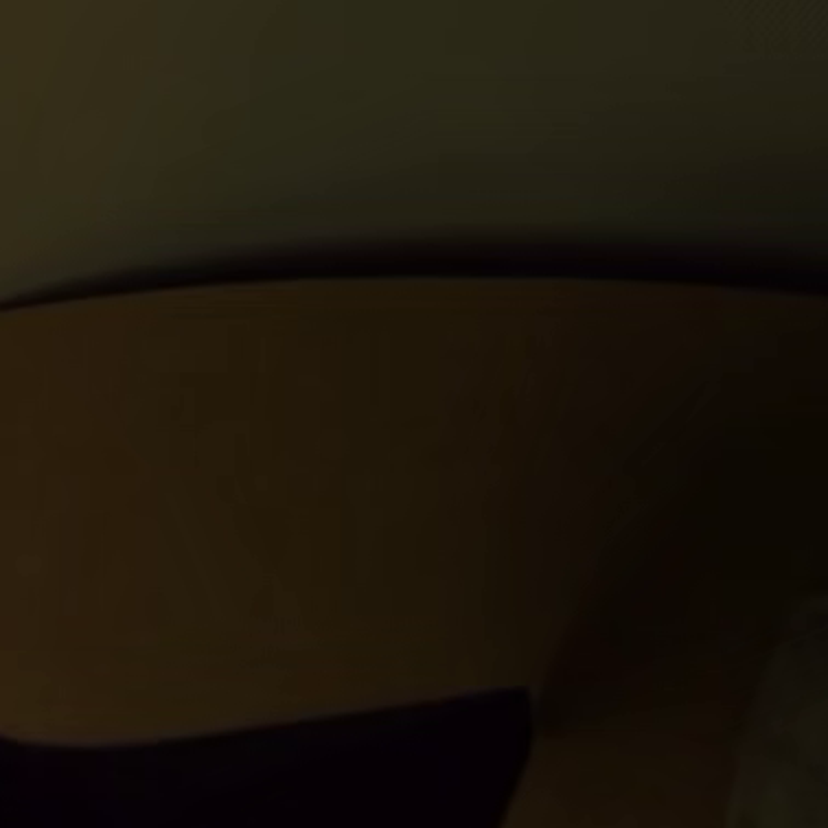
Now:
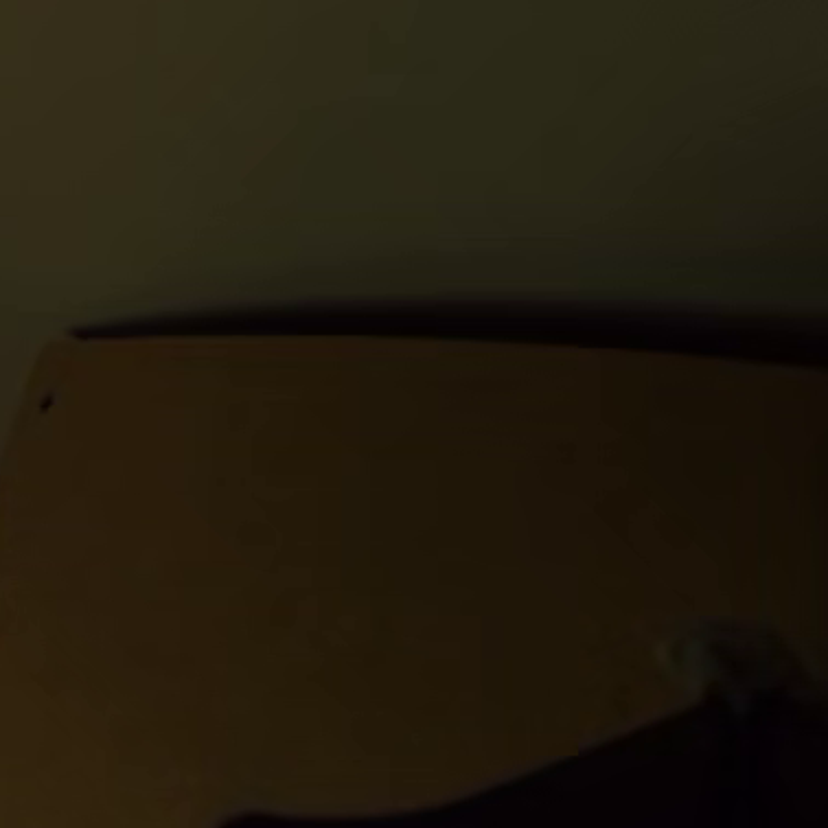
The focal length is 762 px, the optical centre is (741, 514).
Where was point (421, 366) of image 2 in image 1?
[317, 312]
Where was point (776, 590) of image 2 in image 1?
[728, 568]
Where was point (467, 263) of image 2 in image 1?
[368, 190]
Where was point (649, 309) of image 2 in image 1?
[579, 233]
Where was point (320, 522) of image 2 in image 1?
[202, 497]
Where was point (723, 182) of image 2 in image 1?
[654, 62]
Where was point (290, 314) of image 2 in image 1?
[190, 267]
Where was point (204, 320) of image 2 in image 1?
[110, 282]
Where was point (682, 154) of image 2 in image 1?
[600, 27]
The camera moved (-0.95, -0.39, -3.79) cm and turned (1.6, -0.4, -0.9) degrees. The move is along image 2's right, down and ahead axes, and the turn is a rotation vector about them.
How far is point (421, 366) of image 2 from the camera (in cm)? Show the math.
Same point in image 1: (317, 312)
Lens distortion: too large to triangulate
Estimated depth ≈ 19.4 cm
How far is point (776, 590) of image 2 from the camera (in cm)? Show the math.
Same point in image 1: (728, 568)
Lens distortion: small
Corrected for the turn = (728, 568) rotated by (-1.6, 0.4, 0.9) degrees = (732, 589)
Disparity in x = 732 − 776 = -44 px
Pixels from centre = 732 − 741 = -9 px
Depth = (focal length × move right − pixels from centre × move ahead) / disparity = (762 × (-0.95) − (-9) × (-3.79)) / (-44) = (-723.9 − 34.11) / (-44) = -758.01 / (-44) = 17.2 cm
